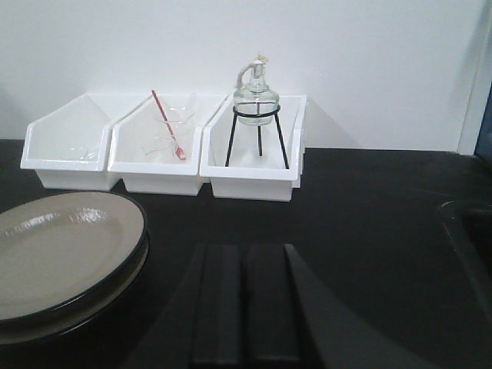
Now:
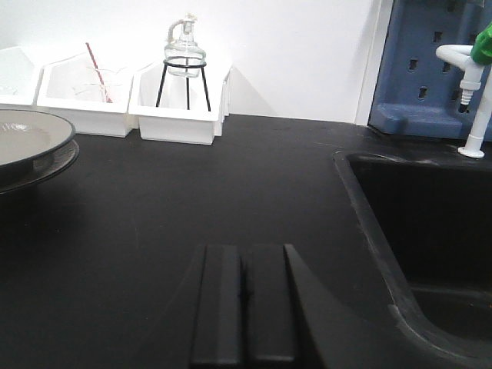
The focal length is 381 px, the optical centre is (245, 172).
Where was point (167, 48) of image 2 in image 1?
[236, 94]
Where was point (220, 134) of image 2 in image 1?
[298, 185]
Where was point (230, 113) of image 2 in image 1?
[306, 148]
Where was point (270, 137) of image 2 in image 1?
[356, 183]
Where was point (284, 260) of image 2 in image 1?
on the gripper
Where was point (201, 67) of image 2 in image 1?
[275, 113]
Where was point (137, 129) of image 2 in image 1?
[209, 184]
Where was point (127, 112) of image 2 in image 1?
[198, 174]
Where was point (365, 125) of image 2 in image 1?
[472, 155]
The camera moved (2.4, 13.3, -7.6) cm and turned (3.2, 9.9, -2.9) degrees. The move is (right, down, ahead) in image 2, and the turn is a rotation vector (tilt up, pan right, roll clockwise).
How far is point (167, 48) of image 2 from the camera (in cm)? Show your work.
Match in image 1: (236, 94)
Lens distortion: small
Corrected for the turn = (236, 94) rotated by (-3.2, -9.9, 2.9) degrees = (173, 113)
Disparity in y = 113 - 48 = 65 px
Pixels from centre = 113 - 172 = -59 px
Depth = (focal length * move down - pixels from centre * move ahead) / disparity = (381 * 13.3 - (-59) * (-7.6)) / 65 = (5067.3 - 448.4) / 65 = 4618.9 / 65 = 71.1 cm
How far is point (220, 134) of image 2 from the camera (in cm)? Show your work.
Match in image 1: (298, 185)
Lens distortion: small
Corrected for the turn = (298, 185) rotated by (-3.2, -9.9, 2.9) degrees = (231, 207)
Disparity in y = 207 - 134 = 73 px
Pixels from centre = 207 - 172 = 35 px
Depth = (focal length * move down - pixels from centre * move ahead) / disparity = (381 * 13.3 - 35 * (-7.6)) / 73 = (5067.3 - (-266)) / 73 = 5333.3 / 73 = 73.1 cm
